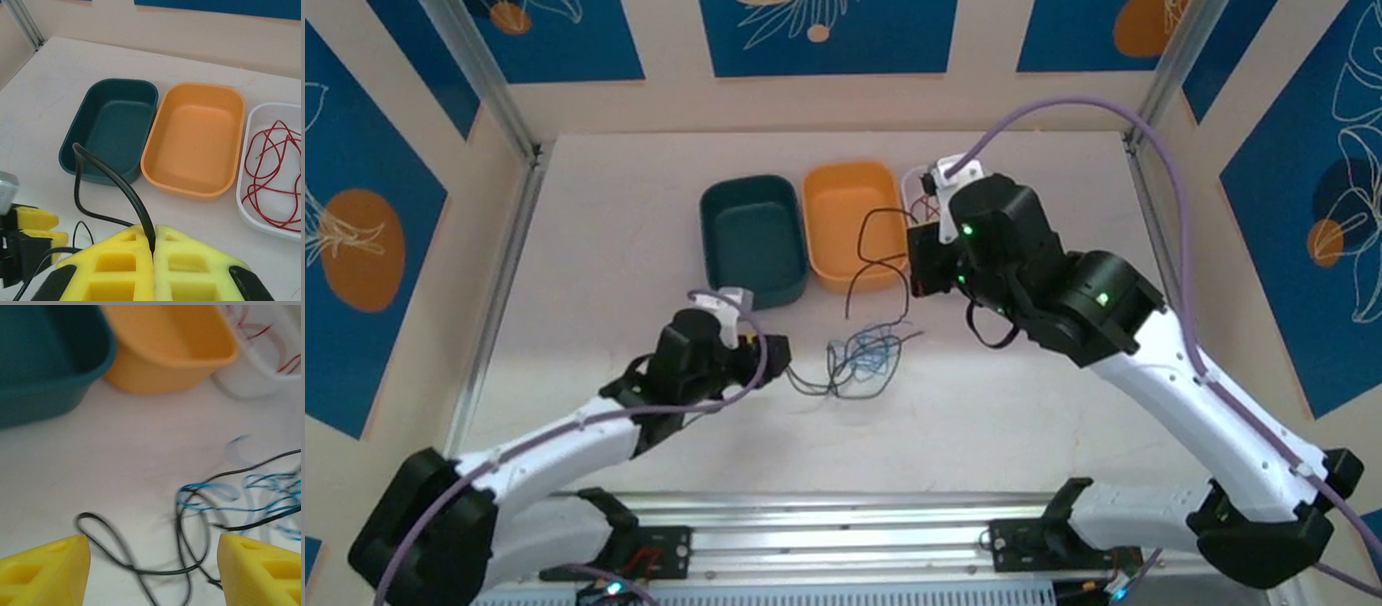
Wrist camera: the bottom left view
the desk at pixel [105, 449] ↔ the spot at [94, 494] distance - 43 millimeters.
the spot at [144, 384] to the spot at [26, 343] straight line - 113 millimeters.
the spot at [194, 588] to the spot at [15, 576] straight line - 174 millimeters.
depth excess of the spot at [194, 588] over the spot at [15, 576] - 136 millimeters.
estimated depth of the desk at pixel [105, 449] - 220 millimeters.
